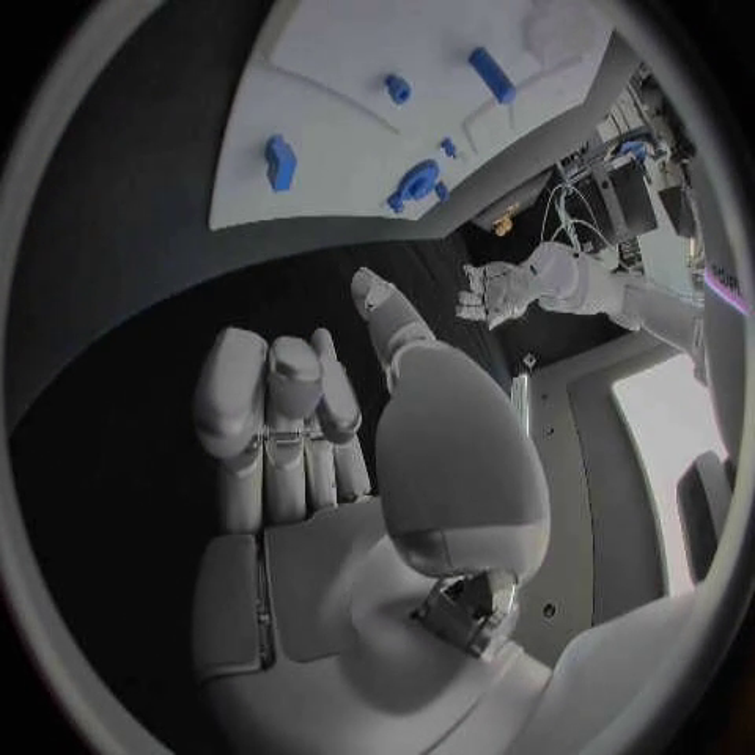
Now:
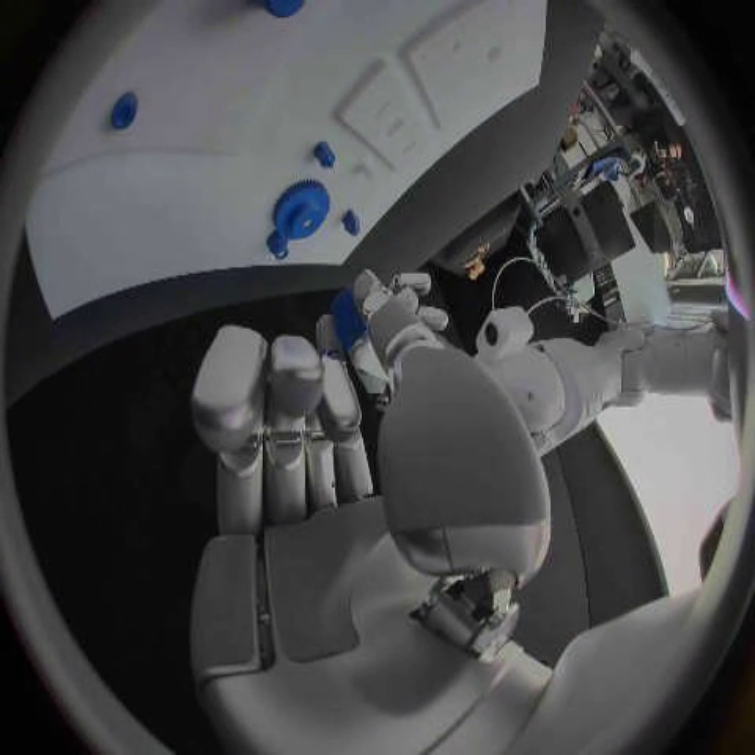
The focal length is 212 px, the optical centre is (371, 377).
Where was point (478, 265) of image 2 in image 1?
[507, 222]
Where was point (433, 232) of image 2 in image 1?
[483, 196]
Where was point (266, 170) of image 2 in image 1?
[413, 150]
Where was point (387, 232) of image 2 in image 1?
[453, 196]
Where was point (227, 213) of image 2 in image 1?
[379, 173]
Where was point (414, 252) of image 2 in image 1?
[463, 210]
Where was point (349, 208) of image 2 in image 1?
[441, 180]
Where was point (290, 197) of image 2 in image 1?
[418, 171]
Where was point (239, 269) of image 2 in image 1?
[358, 216]
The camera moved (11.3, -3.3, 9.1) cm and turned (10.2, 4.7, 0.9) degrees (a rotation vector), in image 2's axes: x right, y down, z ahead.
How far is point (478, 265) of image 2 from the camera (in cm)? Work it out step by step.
In image 1: (507, 222)
Lens distortion: too large to triangulate
Estimated depth ≈ 175.7 cm
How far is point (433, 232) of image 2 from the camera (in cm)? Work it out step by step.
In image 1: (483, 196)
Lens distortion: too large to triangulate
Estimated depth ≈ 45.9 cm
